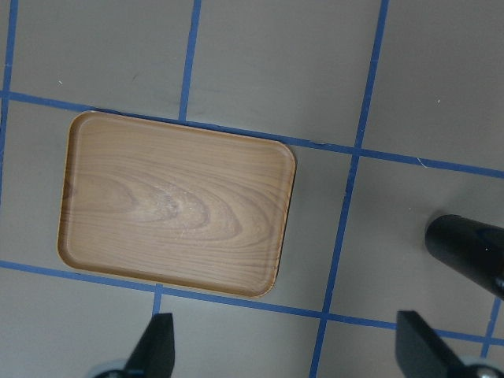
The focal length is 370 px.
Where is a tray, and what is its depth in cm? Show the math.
Location: (170, 204)
Edges: (63, 186), (285, 222)
Apparent span = sqrt((285 - 63)**2 + (222 - 186)**2) = 225 px
True span ~ 31.1 cm
Distance from the camera = focal length * true span / apparent span = 370 * 31.1 / 225 = 51.1 cm
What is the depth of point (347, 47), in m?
0.486
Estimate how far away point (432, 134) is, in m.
0.498
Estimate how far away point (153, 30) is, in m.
0.485
